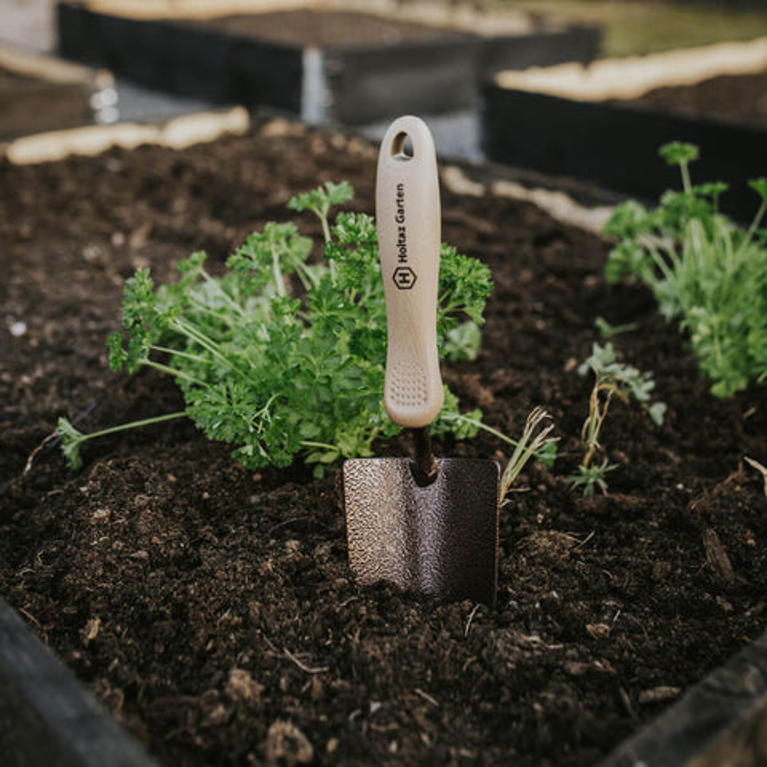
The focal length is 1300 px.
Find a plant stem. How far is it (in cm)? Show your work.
Position in the image: (135, 424)
Edges: (83, 437), (184, 413)
Span in pixels = √((184 - 83)² + (437 - 413)²) = 104 px
True span ≈ 5.9 cm
Distance from the camera = focal length · true span / span in pixels = 1300 · 5.9 / 104 = 73.8 cm
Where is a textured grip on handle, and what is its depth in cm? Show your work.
Position in the image: (411, 270)
Edges: (405, 117), (414, 427)
Span in pixels = √((414 - 405)² + (427 - 117)²) = 310 px
True span ≈ 14.2 cm
Distance from the camera = focal length · true span / span in pixels = 1300 · 14.2 / 310 = 59.5 cm
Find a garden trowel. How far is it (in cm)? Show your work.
Position in the image: (416, 491)
Edges: (401, 117), (430, 592)
Span in pixels = √((430 - 401)² + (592 - 117)²) = 476 px
True span ≈ 25.0 cm
Distance from the camera = focal length · true span / span in pixels = 1300 · 25.0 / 476 = 68.3 cm
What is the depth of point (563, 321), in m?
0.976
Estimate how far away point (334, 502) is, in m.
0.729
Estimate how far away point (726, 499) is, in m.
0.752
